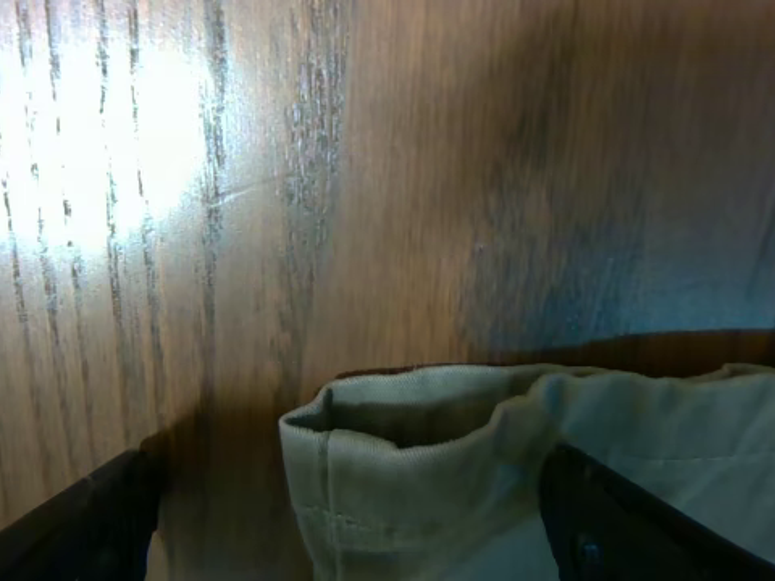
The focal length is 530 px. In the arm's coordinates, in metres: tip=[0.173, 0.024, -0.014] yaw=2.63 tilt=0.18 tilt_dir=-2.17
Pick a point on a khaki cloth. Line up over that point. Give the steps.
Khaki cloth: pixel (415, 446)
Going straight down, the gripper lands at: (345, 476)
Gap right in the picture ~ 0.011 m
Gap up in the picture ~ 0.009 m
Picture right, in the arm's axes = (cos(yaw), sin(yaw)) = (cos(2.63), sin(2.63)) = (-0.872, 0.490)
Picture up, in the arm's axes = (-sin(yaw), cos(yaw)) = (-0.490, -0.872)
Move = gap right * picture right + gap up * picture up = 0.011 * (-0.872, 0.490) + 0.009 * (-0.490, -0.872) = (-0.014, -0.002) m
Target = tip + move = (0.173, 0.024) + (-0.014, -0.002) = (0.159, 0.022) m
Distance to move = sqrt((-0.014)**2 + (-0.002)**2) = 0.014 m
Lined up before the move (within 0.02 m)? 0.014 < 0.02, so yes
